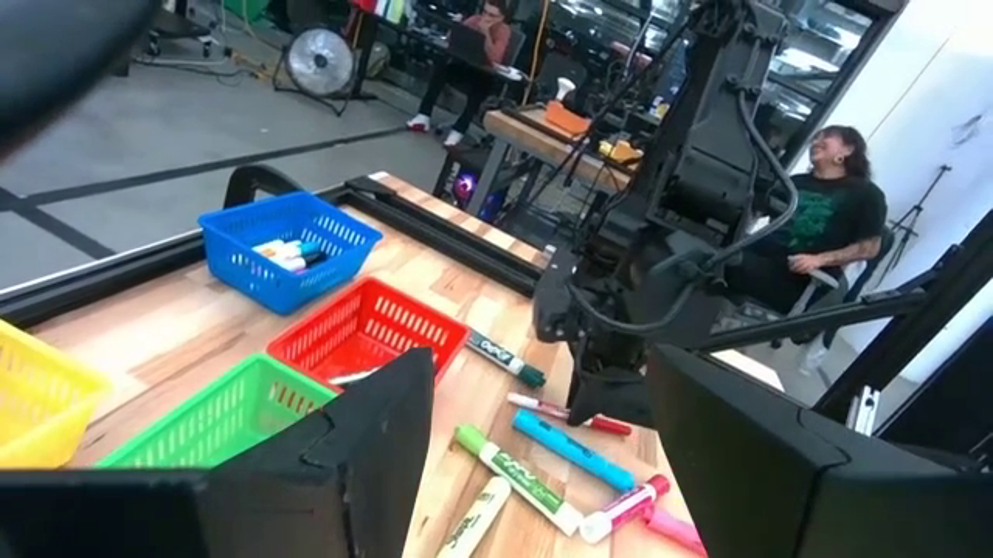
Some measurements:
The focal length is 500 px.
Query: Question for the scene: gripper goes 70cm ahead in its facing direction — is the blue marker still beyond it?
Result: No.
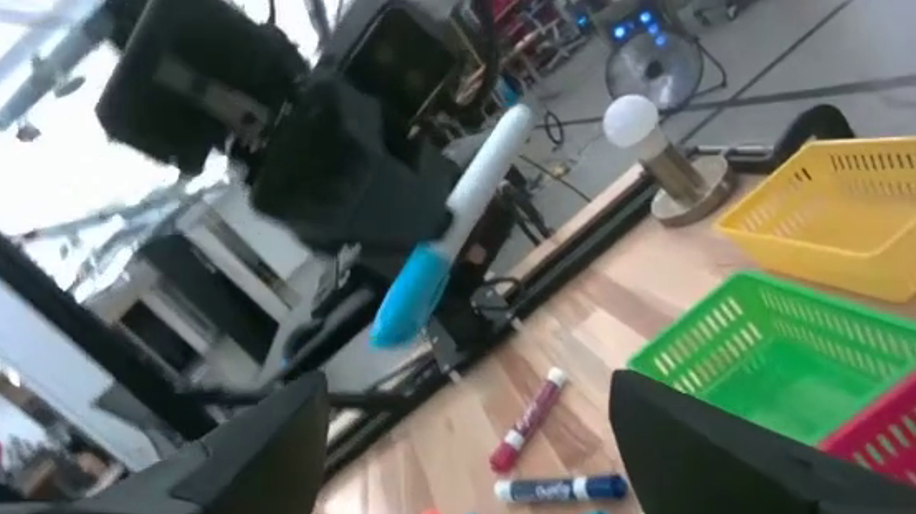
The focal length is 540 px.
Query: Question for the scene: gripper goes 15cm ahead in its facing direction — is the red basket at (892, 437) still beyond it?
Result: No.
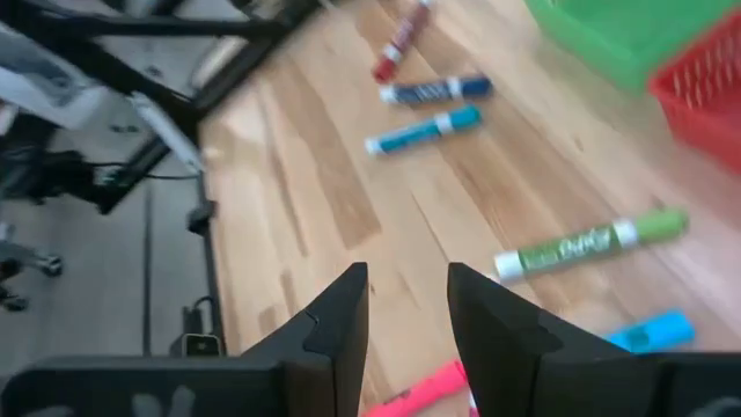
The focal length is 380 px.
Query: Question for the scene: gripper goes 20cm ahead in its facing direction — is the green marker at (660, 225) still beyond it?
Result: No.
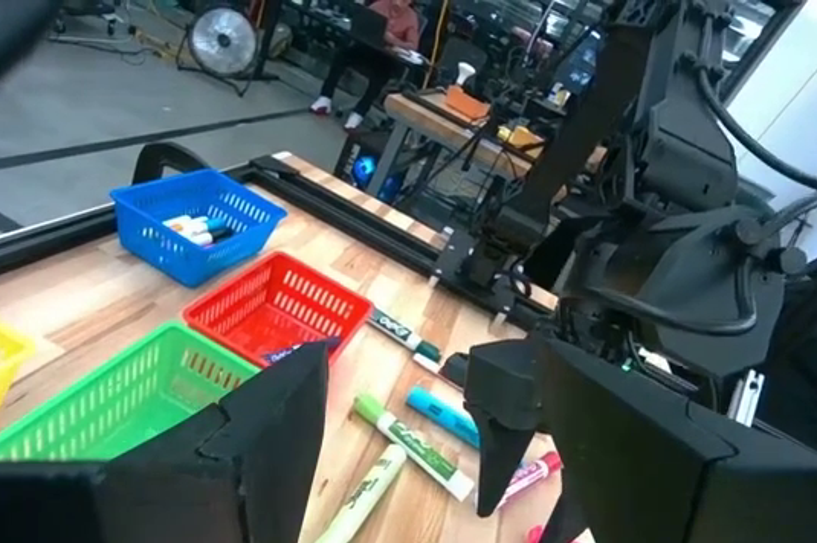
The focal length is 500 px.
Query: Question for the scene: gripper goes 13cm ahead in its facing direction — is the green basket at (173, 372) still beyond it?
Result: Yes.
